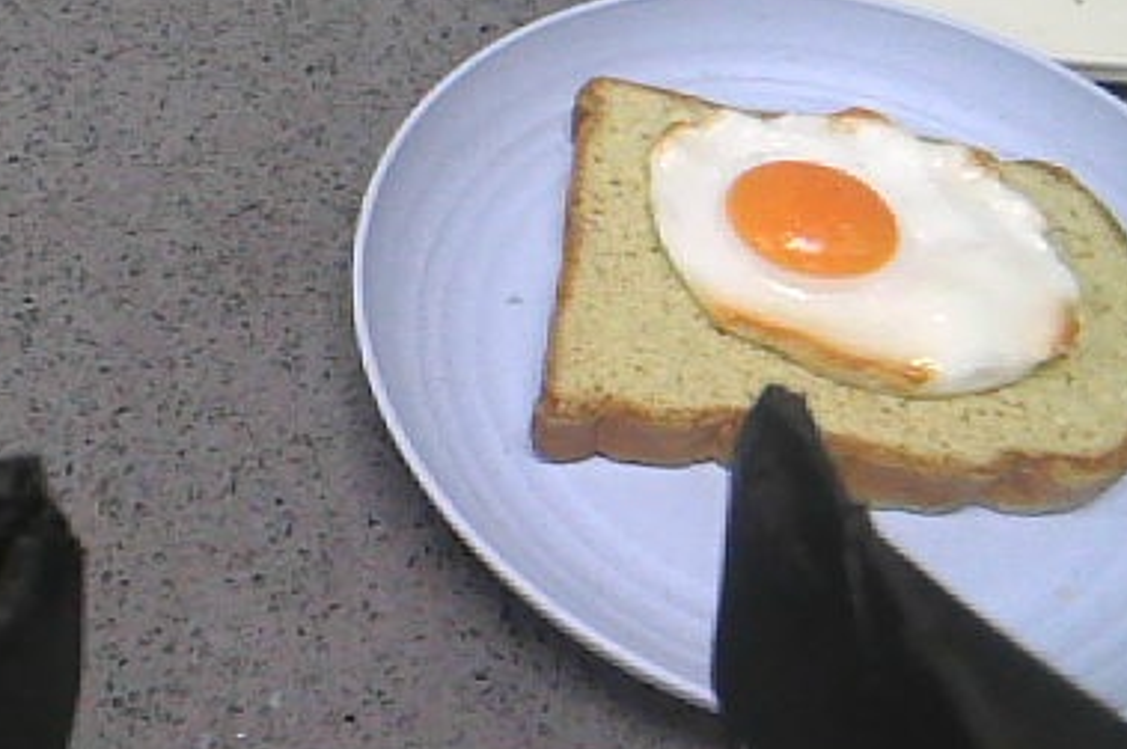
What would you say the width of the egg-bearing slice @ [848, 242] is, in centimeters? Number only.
9.3
